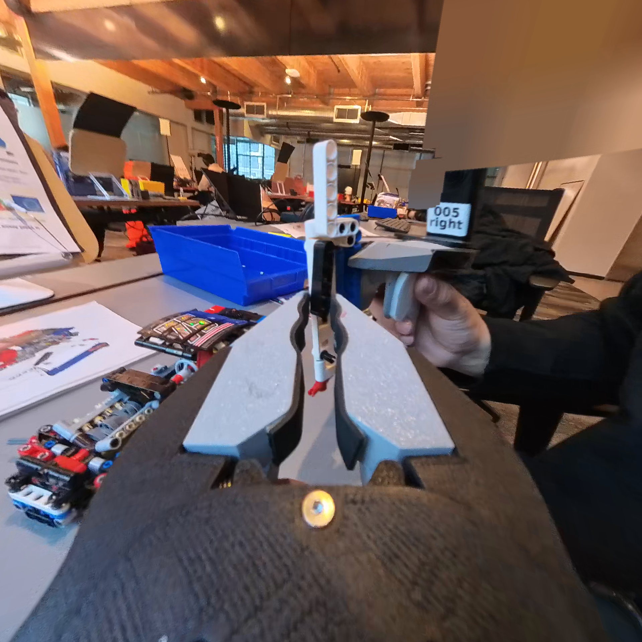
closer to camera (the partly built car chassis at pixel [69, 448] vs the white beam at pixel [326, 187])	The white beam
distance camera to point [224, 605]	3.9 cm
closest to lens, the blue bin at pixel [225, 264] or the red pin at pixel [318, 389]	The red pin
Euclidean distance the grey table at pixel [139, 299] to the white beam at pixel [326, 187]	49.1 cm
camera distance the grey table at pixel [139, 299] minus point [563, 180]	-412.9 cm
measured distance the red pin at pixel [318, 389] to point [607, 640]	14.3 cm
